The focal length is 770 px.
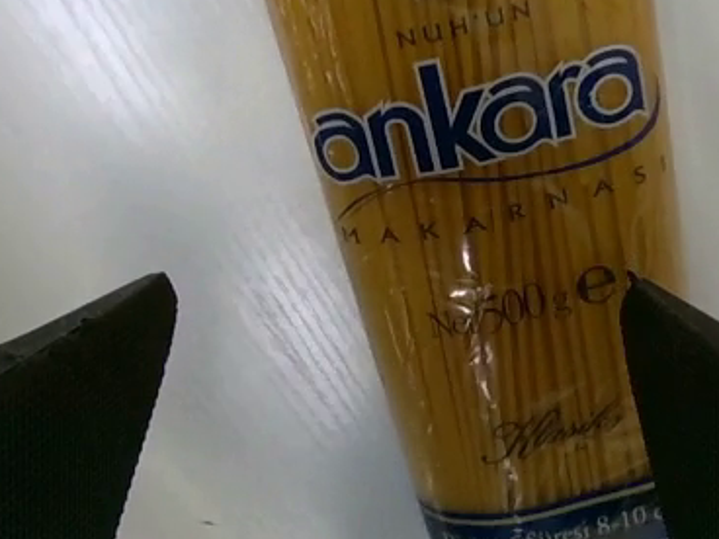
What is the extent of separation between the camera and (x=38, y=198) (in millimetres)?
199

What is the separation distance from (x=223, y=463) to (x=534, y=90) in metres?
0.141

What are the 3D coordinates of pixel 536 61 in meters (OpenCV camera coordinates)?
(0.035, -0.041, 0.148)

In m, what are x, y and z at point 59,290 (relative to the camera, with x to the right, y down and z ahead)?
(-0.078, 0.005, 0.209)

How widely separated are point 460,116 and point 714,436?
0.261 feet

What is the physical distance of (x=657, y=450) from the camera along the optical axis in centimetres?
12.6

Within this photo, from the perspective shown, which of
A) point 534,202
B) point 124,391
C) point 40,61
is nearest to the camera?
point 124,391

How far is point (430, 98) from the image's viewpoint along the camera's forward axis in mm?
152

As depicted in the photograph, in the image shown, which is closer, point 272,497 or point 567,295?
point 567,295

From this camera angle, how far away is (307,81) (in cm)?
15.8

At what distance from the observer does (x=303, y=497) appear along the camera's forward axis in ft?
0.762

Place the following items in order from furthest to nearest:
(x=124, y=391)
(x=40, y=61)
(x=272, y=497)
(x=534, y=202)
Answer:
1. (x=272, y=497)
2. (x=40, y=61)
3. (x=534, y=202)
4. (x=124, y=391)

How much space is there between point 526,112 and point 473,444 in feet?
0.270

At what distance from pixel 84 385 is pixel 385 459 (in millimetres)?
123

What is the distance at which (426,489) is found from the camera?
0.201 metres

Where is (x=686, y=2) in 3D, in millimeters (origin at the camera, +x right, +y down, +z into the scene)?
(76, -62, 168)

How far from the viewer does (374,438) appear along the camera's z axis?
22.2 cm

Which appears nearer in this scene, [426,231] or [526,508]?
[426,231]

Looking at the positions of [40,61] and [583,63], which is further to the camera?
[40,61]

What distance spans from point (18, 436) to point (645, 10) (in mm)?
134

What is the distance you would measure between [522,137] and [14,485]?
107 millimetres

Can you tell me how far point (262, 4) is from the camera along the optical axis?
17.5 centimetres

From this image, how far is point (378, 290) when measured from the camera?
0.175 m
